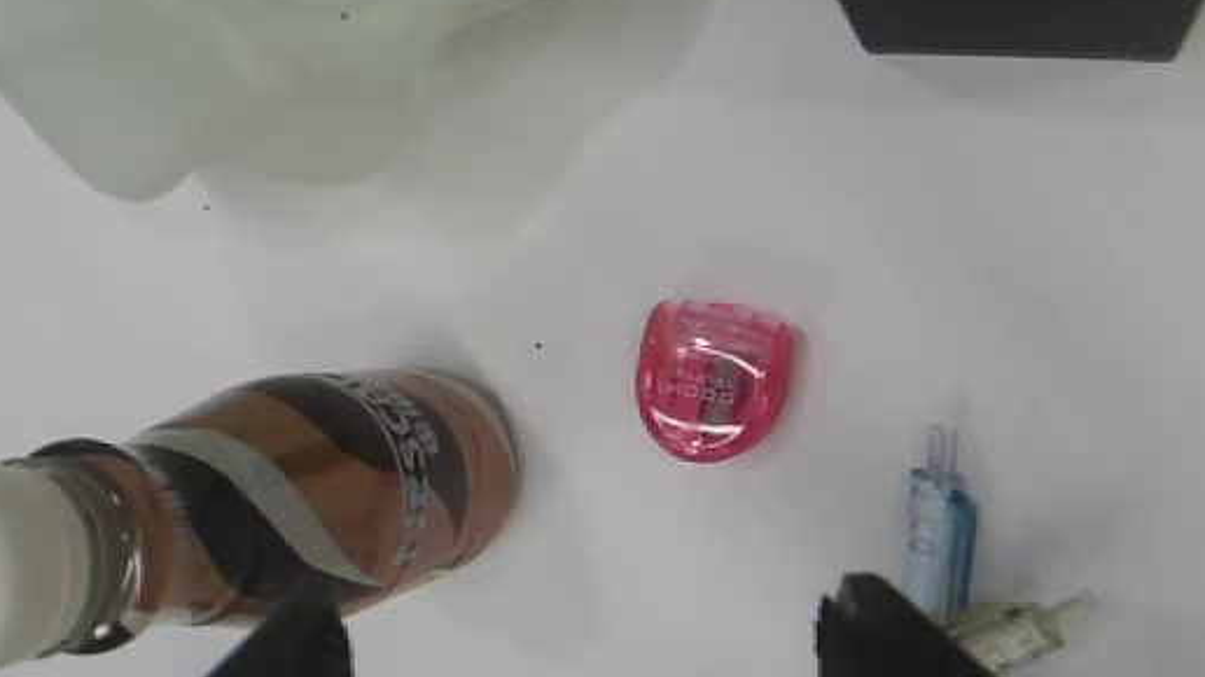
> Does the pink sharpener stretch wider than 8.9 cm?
no
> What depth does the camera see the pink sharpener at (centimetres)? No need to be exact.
28
